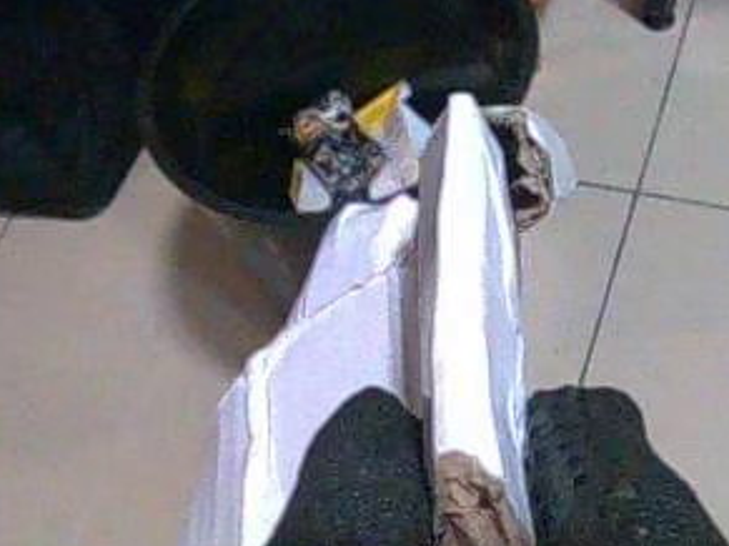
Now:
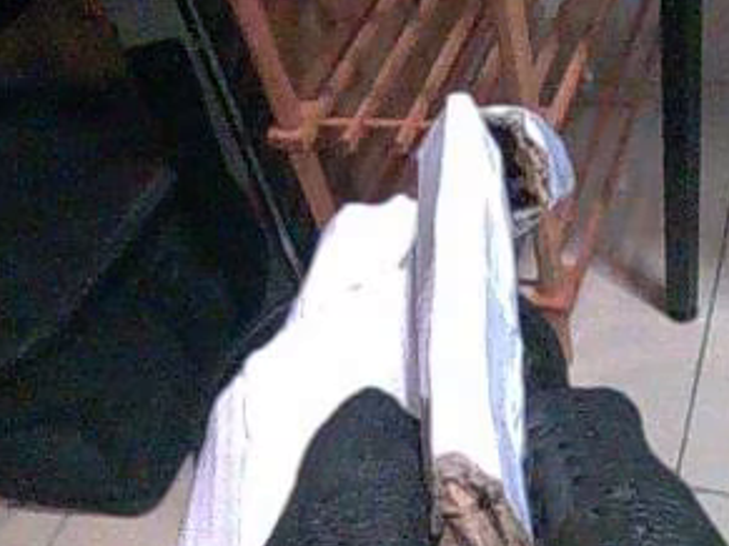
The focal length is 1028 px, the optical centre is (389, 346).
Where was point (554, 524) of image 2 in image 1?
on the gripper
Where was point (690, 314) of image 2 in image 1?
[666, 22]
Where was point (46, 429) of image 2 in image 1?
out of view
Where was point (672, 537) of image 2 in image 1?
on the gripper
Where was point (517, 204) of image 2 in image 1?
on the gripper
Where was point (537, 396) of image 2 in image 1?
on the gripper
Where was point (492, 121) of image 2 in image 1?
on the gripper
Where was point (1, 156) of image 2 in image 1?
out of view
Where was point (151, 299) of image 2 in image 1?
out of view
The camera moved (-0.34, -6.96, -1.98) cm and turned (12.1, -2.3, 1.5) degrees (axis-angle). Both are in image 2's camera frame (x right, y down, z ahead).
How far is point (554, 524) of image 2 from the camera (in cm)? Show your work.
In image 1: it moves with the camera, so can't triangulate
Depth by eye ≈ 7.1 cm
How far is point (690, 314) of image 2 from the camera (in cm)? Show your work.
In image 1: (666, 22)
Lens distortion: small
Corrected for the turn = (666, 22) rotated by (-12.1, 2.3, -1.5) degrees = (692, 239)
Disparity in y = 239 − 314 = -75 px
Pixels from centre = 239 − 346 = -107 px
Depth = (focal length × move down − pixels from centre × move ahead) ÷ disparity = (1028 × (-6.96) − (-107) × (-1.98)) ÷ (-75) = (-7154.88 − 211.86) ÷ (-75) = -7366.74 ÷ (-75) = 98.2 cm
